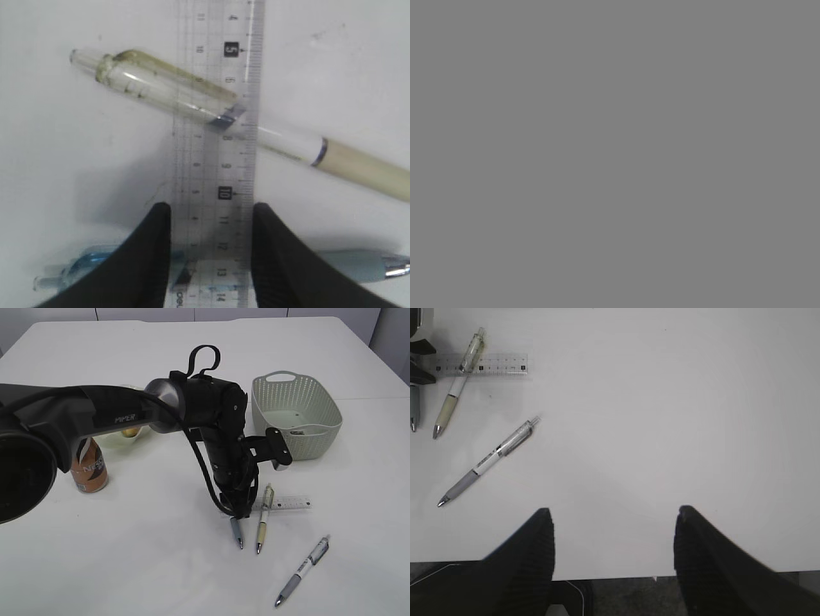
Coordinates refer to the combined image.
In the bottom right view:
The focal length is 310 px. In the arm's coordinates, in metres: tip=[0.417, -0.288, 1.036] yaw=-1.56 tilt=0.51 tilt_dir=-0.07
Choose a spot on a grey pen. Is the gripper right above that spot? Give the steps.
Grey pen: pixel (486, 463)
Spot straight below the gripper: (600, 488)
Gap right in the picture ≈ -0.131 m
Gap up in the picture ≈ 0.031 m
Picture right, in the arm's axes = (cos(yaw), sin(yaw)) = (cos(-1.56), sin(-1.56)) = (0.011, -1.000)
Picture up, in the arm's axes = (-sin(yaw), cos(yaw)) = (1.000, 0.011)
Move = gap right · picture right + gap up · picture up = -0.131 · (0.011, -1.000) + 0.031 · (1.000, 0.011) = (0.030, 0.131) m
Target = tip + move = (0.417, -0.288) + (0.030, 0.131) = (0.447, -0.157) m
Length of the move = √(0.030² + 0.131²) = 0.134 m
Lined up (within 0.02 m)? 0.134 ≥ 0.02, so no
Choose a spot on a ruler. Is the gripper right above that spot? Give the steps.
Ruler: pixel (493, 363)
Spot straight below the gripper: (600, 488)
Gap right in the picture ≈ -0.131 m
Gap up in the picture ≈ 0.156 m
Picture right, in the arm's axes = (cos(yaw), sin(yaw)) = (cos(-1.56), sin(-1.56)) = (0.011, -1.000)
Picture up, in the arm's axes = (-sin(yaw), cos(yaw)) = (1.000, 0.011)
Move = gap right · picture right + gap up · picture up = -0.131 · (0.011, -1.000) + 0.156 · (1.000, 0.011) = (0.155, 0.133) m
Target = tip + move = (0.417, -0.288) + (0.155, 0.133) = (0.572, -0.155) m
Length of the move = √(0.155² + 0.133²) = 0.204 m
Lined up (within 0.02 m)? 0.204 ≥ 0.02, so no
